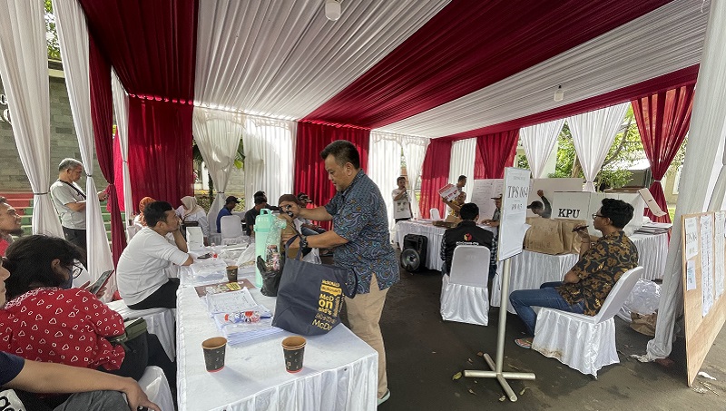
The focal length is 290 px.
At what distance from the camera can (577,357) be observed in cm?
223

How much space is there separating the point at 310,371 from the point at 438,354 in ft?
5.91

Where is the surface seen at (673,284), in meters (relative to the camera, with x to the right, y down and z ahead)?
(2.49, 0.63, 2.31)

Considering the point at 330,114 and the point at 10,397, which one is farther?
the point at 330,114

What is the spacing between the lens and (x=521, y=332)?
9.40ft

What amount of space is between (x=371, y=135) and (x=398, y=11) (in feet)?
17.2

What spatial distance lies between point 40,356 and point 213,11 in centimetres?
260

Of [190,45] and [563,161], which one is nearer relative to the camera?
[190,45]

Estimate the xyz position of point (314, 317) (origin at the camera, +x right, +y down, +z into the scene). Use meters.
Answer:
(-0.20, 0.46, 1.19)

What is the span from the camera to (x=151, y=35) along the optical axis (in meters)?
2.77

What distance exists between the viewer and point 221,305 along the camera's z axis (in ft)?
4.84

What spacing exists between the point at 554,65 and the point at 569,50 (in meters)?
0.38

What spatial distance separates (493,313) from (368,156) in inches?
202

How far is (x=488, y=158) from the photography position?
7945 mm

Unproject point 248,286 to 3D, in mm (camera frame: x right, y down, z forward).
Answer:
(-709, 499, 1780)

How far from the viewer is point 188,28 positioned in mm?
2660

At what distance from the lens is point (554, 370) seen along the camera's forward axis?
2260 mm

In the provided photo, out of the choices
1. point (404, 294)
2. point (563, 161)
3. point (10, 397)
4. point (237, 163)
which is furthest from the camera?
point (563, 161)

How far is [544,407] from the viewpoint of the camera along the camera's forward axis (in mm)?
1895

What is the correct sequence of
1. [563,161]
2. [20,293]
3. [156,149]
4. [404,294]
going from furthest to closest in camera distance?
[563,161], [156,149], [404,294], [20,293]

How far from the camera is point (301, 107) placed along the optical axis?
5285mm

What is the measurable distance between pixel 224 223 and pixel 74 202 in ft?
4.83

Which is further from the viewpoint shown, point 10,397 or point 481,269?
point 481,269
